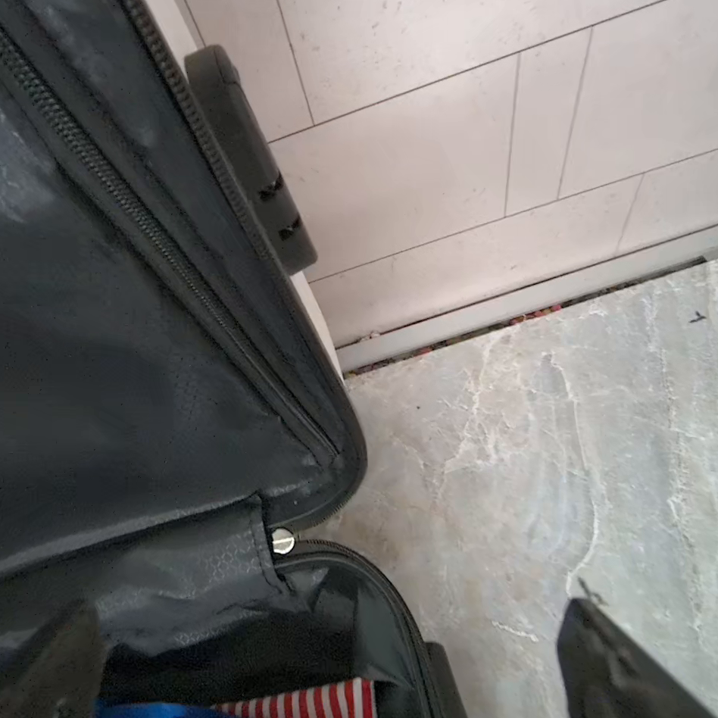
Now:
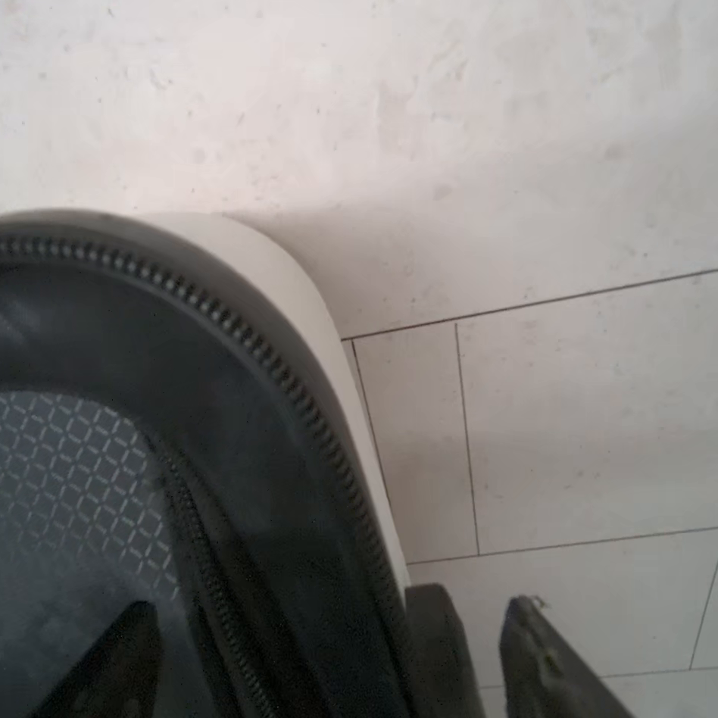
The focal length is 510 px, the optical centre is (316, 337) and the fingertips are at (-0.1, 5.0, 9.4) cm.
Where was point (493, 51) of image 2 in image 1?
out of view
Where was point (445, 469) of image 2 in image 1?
[259, 20]
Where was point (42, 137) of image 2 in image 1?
out of view
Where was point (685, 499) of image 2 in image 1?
[481, 24]
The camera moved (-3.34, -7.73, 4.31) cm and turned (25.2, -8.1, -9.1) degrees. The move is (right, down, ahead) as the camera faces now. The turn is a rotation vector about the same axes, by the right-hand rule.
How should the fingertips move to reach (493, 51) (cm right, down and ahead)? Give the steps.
In image 1: out of view, so can't triangulate
Estimated depth ≈ 14.2 cm
Right of the camera ≈ 4.9 cm
Down from the camera ≈ -7.5 cm
From the fingertips = (right, down, depth) - fingertips = (4.9, -7.5, 14.2) - (-0.1, 5.0, 9.4) = (5.0, -12.5, 4.8) cm
Between the fingers? no
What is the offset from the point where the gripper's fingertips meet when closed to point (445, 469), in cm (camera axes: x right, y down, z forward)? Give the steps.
In image 1: (259, 20)
Lens distortion: small, but non-square pixels can throw off triangulation
Estimated depth ≈ 22.2 cm
Right of the camera ≈ 5.6 cm
Down from the camera ≈ 5.3 cm
From the fingertips = (right, down, depth) - fingertips = (5.6, 5.3, 22.2) - (-0.1, 5.0, 9.4) = (5.7, 0.3, 12.8) cm
Between the fingers? no
